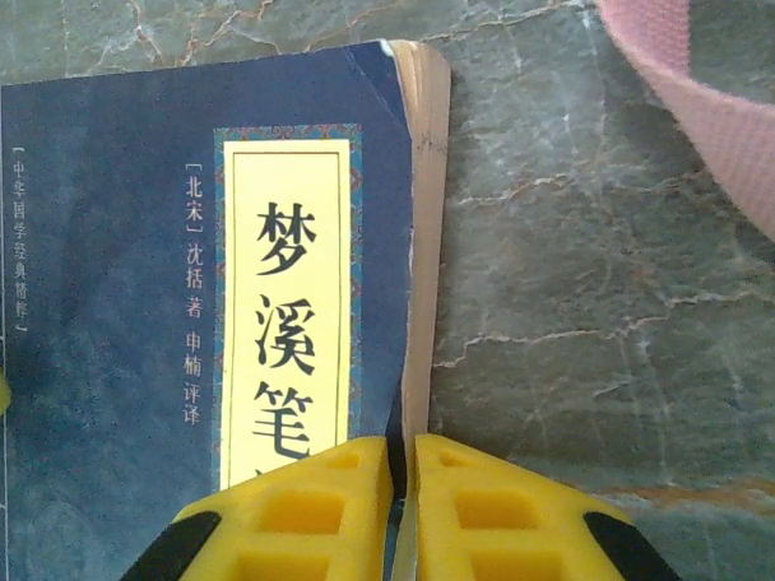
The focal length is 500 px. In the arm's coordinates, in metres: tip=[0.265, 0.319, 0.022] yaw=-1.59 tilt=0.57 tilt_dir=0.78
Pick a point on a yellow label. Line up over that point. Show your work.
Yellow label: pixel (287, 193)
Where the gripper would land: (403, 458)
Gap right in the image ≈ -0.022 m
Gap up in the image ≈ 0.050 m
Image right, in the arm's axes = (cos(yaw), sin(yaw)) = (cos(-1.59), sin(-1.59)) = (-0.019, -1.000)
Image up, in the arm's axes = (-sin(yaw), cos(yaw)) = (1.000, -0.019)
Move = gap right · image right + gap up · image up = -0.022 · (-0.019, -1.000) + 0.050 · (1.000, -0.019) = (0.050, 0.021) m
Goal = tip + move = (0.265, 0.319) + (0.050, 0.021) = (0.315, 0.340) m
Length of the move = √(0.050² + 0.021²) = 0.054 m
Lined up before moving (within 0.02 m)? 0.054 ≥ 0.02, so no
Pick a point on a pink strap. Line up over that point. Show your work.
Pink strap: pixel (653, 0)
Where the gripper would land: (403, 458)
Gap right in the image ≈ 0.040 m
Gap up in the image ≈ 0.076 m
Image right, in the arm's axes = (cos(yaw), sin(yaw)) = (cos(-1.59), sin(-1.59)) = (-0.019, -1.000)
Image up, in the arm's axes = (-sin(yaw), cos(yaw)) = (1.000, -0.019)
Move = gap right · image right + gap up · image up = 0.040 · (-0.019, -1.000) + 0.076 · (1.000, -0.019) = (0.075, -0.041) m
Goal = tip + move = (0.265, 0.319) + (0.075, -0.041) = (0.340, 0.278) m
Length of the move = √(0.075² + (-0.041)²) = 0.085 m
Lined up before moving (within 0.02 m)? 0.085 ≥ 0.02, so no
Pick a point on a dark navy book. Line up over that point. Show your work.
Dark navy book: pixel (199, 236)
Where the gripper would land: (403, 458)
Gap right in the image ≈ -0.045 m
Gap up in the image ≈ 0.041 m
Image right, in the arm's axes = (cos(yaw), sin(yaw)) = (cos(-1.59), sin(-1.59)) = (-0.019, -1.000)
Image up, in the arm's axes = (-sin(yaw), cos(yaw)) = (1.000, -0.019)
Move = gap right · image right + gap up · image up = -0.045 · (-0.019, -1.000) + 0.041 · (1.000, -0.019) = (0.042, 0.044) m
Goal = tip + move = (0.265, 0.319) + (0.042, 0.044) = (0.307, 0.363) m
Length of the move = √(0.042² + 0.044²) = 0.061 m
Lined up before moving (within 0.02 m)? 0.061 ≥ 0.02, so no
